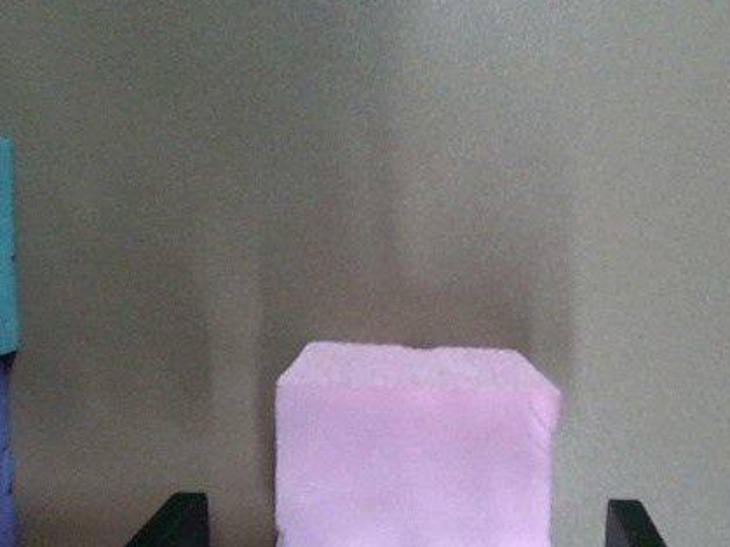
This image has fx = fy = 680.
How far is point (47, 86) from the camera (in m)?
0.183
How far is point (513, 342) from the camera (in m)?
0.197
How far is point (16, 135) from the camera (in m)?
0.183
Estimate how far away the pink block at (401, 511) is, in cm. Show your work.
Actual size ≈ 5.5 cm
Edges: (276, 509), (550, 515)
Size in pixels = √((550 - 276)² + (515 - 509)²) = 274 px
Depth = focal length × actual size / size in pixels = 680 × 5.5 / 274 = 13.6 cm
